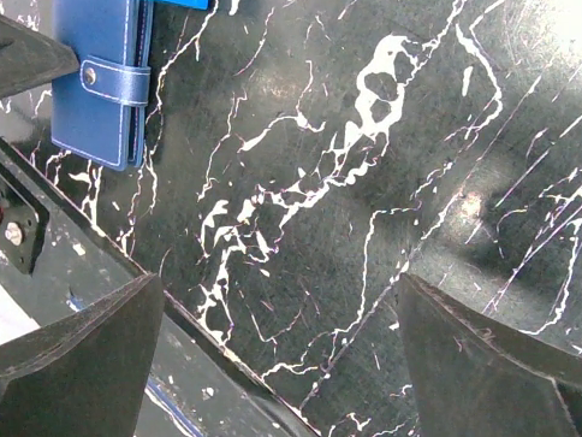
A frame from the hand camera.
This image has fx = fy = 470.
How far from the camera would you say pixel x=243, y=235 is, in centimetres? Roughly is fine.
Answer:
~27 cm.
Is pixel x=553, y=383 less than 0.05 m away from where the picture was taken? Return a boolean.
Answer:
False
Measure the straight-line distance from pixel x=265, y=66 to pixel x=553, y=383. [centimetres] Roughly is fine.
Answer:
~20 cm.
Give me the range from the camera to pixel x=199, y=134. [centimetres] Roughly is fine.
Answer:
~27 cm.
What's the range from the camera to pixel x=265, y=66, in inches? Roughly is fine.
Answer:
~9 in.
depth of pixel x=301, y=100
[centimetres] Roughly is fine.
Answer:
~23 cm.
